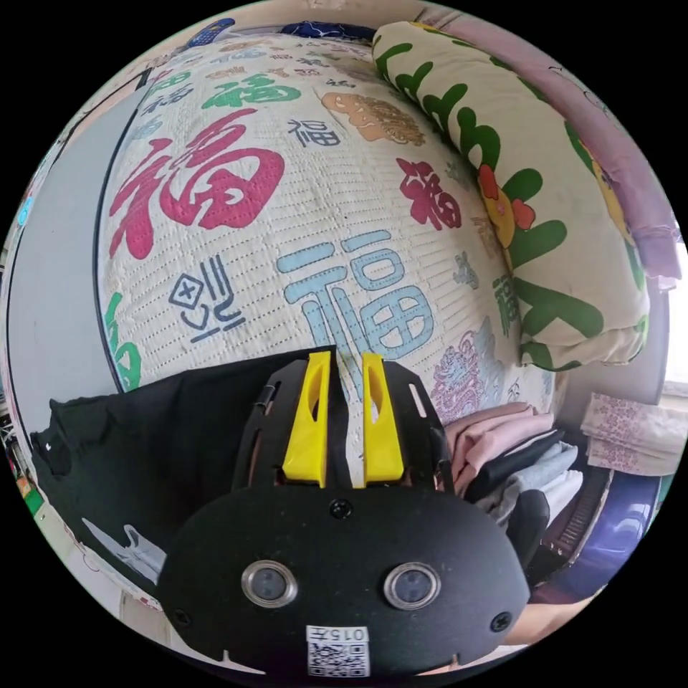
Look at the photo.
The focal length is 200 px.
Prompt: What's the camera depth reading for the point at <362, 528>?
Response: roughly 4.1 cm

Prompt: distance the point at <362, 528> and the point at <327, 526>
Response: roughly 0.9 cm

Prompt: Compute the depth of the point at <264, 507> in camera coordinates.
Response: roughly 4.4 cm

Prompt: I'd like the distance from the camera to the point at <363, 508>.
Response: roughly 4.6 cm

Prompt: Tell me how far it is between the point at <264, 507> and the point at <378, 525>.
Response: roughly 3.2 cm

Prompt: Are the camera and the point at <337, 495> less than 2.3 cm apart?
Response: no

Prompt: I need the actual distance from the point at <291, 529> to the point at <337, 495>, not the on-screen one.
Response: roughly 1.7 cm

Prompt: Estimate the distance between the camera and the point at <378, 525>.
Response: roughly 4.1 cm

